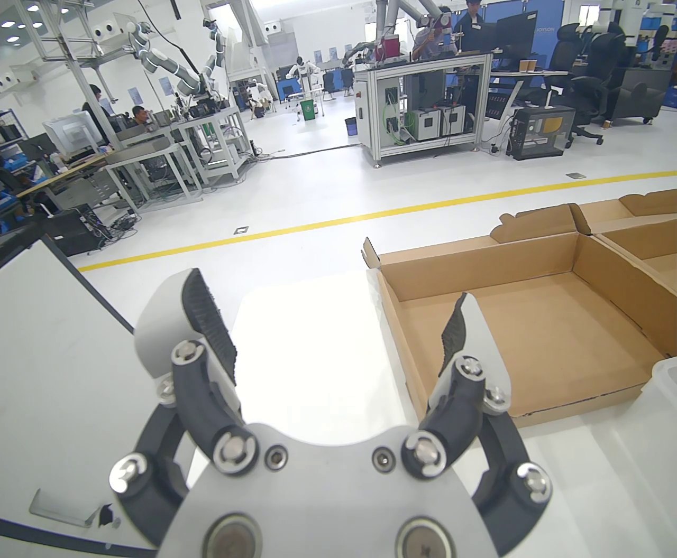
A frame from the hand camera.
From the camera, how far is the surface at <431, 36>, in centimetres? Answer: 267.0 centimetres.
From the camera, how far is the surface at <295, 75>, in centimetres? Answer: 572.5 centimetres.
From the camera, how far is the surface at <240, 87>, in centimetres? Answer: 565.5 centimetres.
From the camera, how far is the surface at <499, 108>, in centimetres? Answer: 264.9 centimetres.
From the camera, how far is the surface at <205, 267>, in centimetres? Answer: 196.3 centimetres.
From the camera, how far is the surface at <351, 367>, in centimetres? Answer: 33.2 centimetres.
